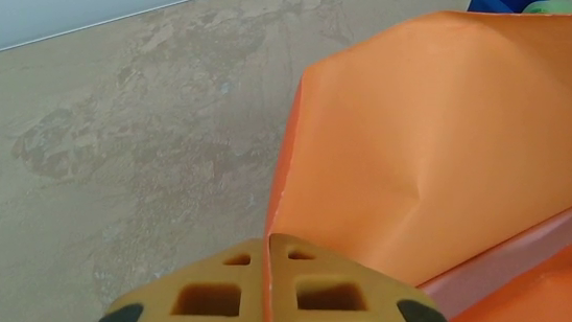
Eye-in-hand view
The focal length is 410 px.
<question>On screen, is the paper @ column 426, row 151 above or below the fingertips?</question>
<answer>Above.</answer>
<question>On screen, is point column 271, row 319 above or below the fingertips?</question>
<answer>Below.</answer>
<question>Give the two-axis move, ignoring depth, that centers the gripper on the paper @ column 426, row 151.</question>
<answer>3.8 centimetres right, then 2.0 centimetres up.</answer>
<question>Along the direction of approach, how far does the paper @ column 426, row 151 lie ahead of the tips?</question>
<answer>1.4 centimetres.</answer>
